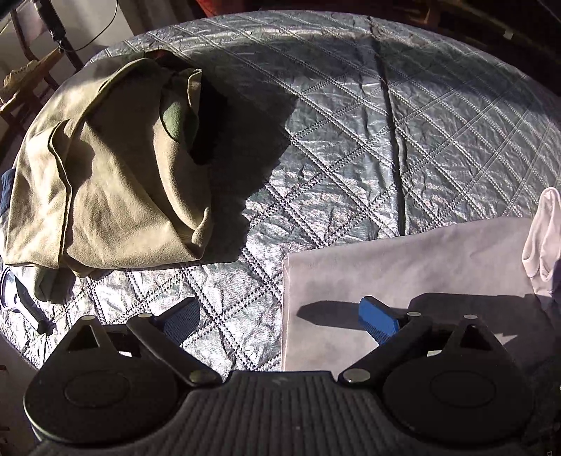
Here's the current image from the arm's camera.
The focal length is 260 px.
Query: Is distance camera to the spot at pixel 216,237 smaller than 50 cm? (yes/no)
Result: Yes.
Query: Determine whether the spot at pixel 447,195 is located at a distance greater than 40 cm from the camera. (yes/no)
Result: No.
Query: If I'm looking through this camera, how far away is the spot at pixel 260,292?
Result: 19.8 cm.
Query: Where along the depth axis is the spot at pixel 290,204, counting from the camera?
Result: It's about 21.9 cm away.
Query: Report the depth value at the spot at pixel 375,256.
Result: I'd say 19.0 cm.
Query: What's the distance to the spot at pixel 370,79 from the camera position?
Result: Close to 26.6 cm.
